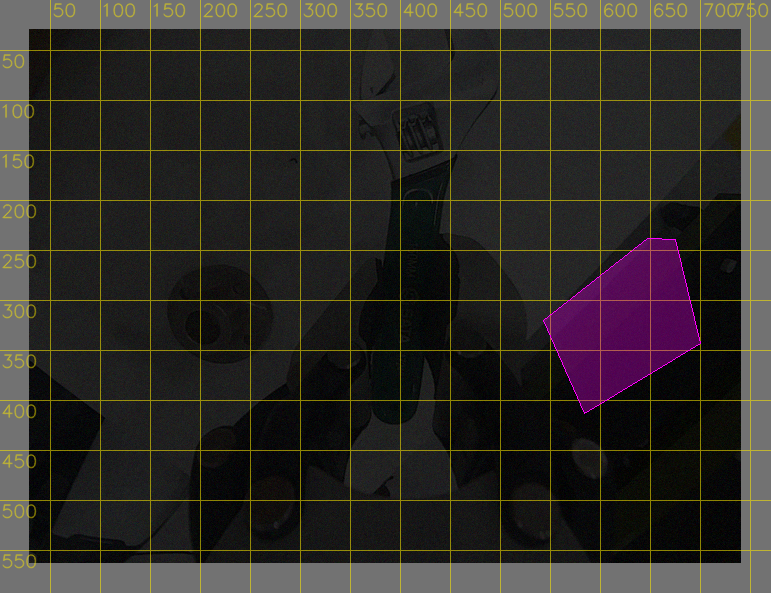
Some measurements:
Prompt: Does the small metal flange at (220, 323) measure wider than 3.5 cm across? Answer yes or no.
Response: Yes

